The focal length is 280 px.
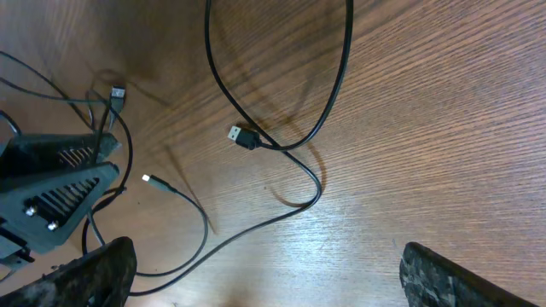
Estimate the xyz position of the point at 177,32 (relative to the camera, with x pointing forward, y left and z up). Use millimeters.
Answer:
(227, 76, 99)

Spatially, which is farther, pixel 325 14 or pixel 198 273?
pixel 198 273

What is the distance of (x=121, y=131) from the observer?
355mm

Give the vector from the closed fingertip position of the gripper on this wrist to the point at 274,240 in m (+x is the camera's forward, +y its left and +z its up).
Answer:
(0.195, -0.004, -0.057)

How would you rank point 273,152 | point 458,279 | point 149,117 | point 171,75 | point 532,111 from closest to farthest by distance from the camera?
point 458,279 → point 532,111 → point 273,152 → point 171,75 → point 149,117

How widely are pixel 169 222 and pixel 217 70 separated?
10.65 inches

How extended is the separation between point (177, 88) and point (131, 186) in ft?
0.757

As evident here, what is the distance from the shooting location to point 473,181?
15.9 cm

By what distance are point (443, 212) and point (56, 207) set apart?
0.284 m

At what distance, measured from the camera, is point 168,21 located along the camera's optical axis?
0.226 meters

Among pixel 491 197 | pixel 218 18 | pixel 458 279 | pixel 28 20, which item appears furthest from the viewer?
pixel 28 20

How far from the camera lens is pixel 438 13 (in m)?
0.132

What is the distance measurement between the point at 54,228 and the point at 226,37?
8.00 inches

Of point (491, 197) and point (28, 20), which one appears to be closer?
point (491, 197)

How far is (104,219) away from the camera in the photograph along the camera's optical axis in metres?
0.570

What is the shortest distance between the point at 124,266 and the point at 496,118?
17.8 centimetres

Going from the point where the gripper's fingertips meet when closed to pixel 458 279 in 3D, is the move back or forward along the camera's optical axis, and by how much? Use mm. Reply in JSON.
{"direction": "back", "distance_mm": 27}

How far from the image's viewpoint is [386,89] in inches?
6.36

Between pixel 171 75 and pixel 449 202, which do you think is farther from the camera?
pixel 171 75

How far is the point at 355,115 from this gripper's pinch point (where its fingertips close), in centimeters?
11.7

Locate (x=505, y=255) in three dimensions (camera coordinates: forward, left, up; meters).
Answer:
(0.169, -0.145, -0.063)

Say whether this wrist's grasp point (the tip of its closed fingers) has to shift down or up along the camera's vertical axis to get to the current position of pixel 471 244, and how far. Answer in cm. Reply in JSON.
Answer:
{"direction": "down", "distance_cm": 2.5}

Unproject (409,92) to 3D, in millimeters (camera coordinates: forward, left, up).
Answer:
(156, -78, 34)

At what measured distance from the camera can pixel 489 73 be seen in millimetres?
133

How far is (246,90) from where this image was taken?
21.6 centimetres

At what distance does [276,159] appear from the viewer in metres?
0.234

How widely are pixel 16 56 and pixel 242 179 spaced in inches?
17.13
